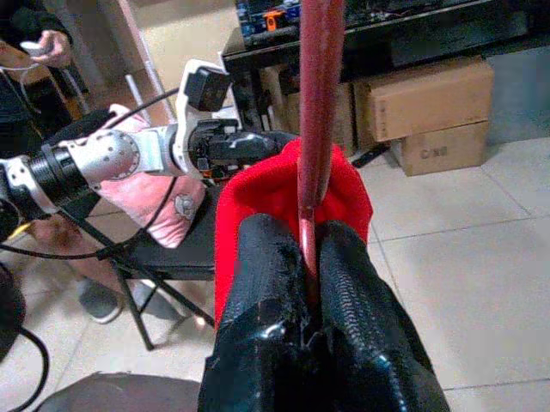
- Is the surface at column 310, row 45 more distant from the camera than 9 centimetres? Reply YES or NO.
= NO
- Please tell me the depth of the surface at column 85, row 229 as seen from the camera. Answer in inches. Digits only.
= 33.4
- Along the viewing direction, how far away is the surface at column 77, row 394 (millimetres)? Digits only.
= 349
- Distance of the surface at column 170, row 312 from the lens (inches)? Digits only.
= 46.5
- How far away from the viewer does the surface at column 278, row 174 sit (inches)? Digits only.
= 4.4
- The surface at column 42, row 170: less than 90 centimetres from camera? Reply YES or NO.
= YES
